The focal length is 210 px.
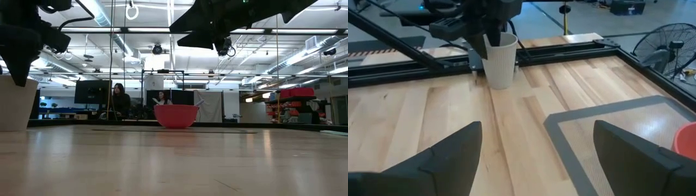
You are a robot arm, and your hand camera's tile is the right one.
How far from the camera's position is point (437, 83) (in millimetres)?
490

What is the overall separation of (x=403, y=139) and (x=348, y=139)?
94 mm

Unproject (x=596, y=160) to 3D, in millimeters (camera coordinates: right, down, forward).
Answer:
(116, 97, 326)

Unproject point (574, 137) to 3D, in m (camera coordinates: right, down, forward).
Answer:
(0.092, 0.068, 0.363)

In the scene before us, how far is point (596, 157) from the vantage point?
33.0cm

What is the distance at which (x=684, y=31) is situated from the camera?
1.70 meters

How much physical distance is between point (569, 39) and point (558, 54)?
5.50 inches

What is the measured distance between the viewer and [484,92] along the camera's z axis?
463 millimetres

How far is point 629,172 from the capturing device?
79 millimetres

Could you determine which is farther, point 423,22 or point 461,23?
point 423,22

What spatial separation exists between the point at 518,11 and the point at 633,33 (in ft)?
11.11

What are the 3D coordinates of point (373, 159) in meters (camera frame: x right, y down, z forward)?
(-0.231, 0.095, 0.320)

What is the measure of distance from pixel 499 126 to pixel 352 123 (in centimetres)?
27.2

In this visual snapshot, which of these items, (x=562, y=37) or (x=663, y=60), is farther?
(x=562, y=37)

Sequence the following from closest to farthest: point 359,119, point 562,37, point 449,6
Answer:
1. point 359,119
2. point 562,37
3. point 449,6

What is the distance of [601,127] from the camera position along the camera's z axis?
0.322 feet

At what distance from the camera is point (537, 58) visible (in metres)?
0.56

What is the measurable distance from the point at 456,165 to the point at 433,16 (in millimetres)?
807

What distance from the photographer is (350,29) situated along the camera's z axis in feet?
9.76

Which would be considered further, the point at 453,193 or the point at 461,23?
the point at 461,23

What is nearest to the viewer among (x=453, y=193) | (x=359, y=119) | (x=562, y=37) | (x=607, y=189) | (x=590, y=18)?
(x=453, y=193)

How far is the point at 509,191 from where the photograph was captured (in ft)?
0.93

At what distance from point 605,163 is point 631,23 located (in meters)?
4.10
